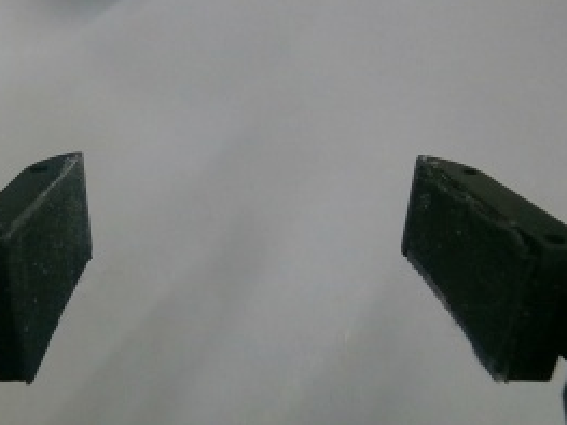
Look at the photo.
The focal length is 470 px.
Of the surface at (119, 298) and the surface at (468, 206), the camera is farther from the surface at (119, 298).
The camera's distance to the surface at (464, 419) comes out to seventeen centimetres.
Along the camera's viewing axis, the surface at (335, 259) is nineteen centimetres out.
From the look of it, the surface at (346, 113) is twenty-one centimetres from the camera.
